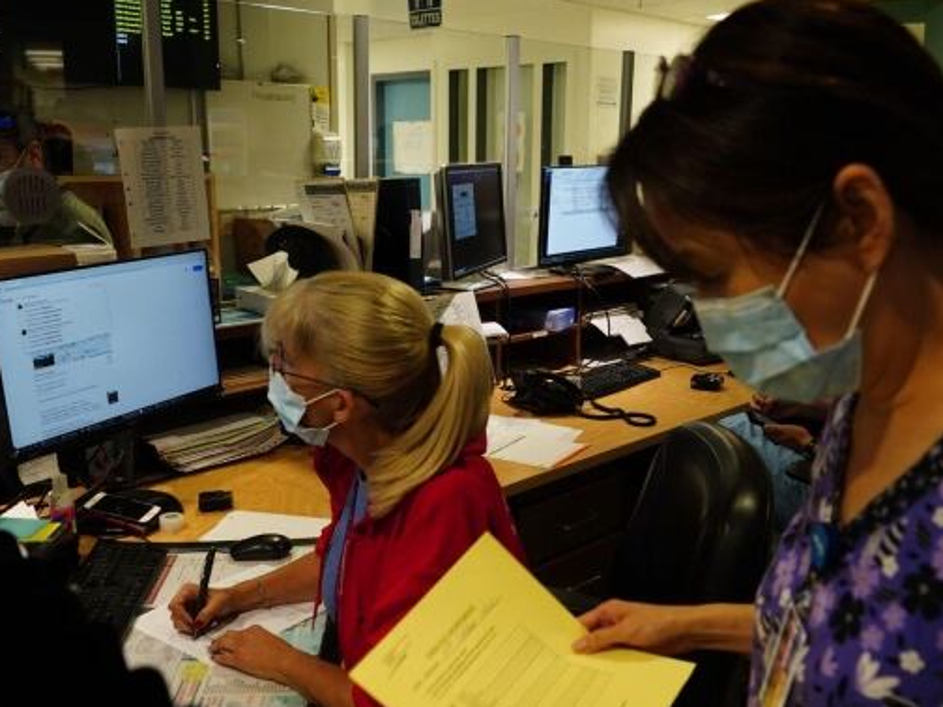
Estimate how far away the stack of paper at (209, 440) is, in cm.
237.3
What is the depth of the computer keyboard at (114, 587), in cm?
169.4
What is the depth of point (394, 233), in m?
3.121
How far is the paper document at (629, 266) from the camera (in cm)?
387.1
